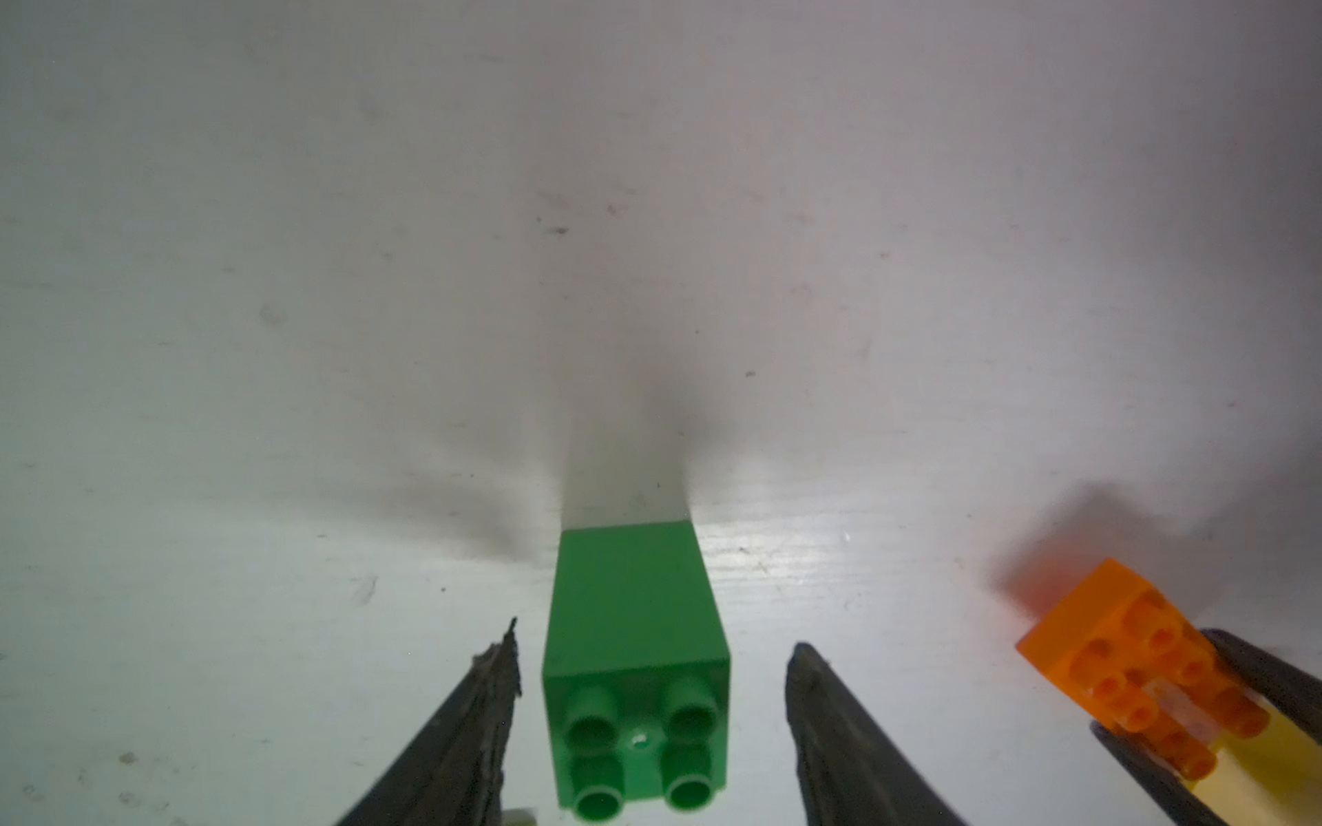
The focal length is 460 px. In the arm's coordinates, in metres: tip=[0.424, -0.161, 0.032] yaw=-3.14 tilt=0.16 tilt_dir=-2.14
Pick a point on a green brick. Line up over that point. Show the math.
Green brick: at (628, 601)
Spot straight below the gripper: (653, 669)
Offset right in the picture ≈ -0.005 m
Offset up in the picture ≈ 0.016 m
Picture right, in the arm's axes = (cos(yaw), sin(yaw)) = (cos(-3.14), sin(-3.14)) = (-1.000, -0.002)
Picture up, in the arm's axes = (-sin(yaw), cos(yaw)) = (0.002, -1.000)
Move = offset right × picture right + offset up × picture up = -0.005 × (-1.000, -0.002) + 0.016 × (0.002, -1.000) = (0.005, -0.016) m
Goal = tip + move = (0.424, -0.161) + (0.005, -0.016) = (0.429, -0.177) m
Distance to move = √(0.005² + (-0.016)²) = 0.017 m
Lined up already (within 0.02 m)? 0.017 < 0.02, so yes
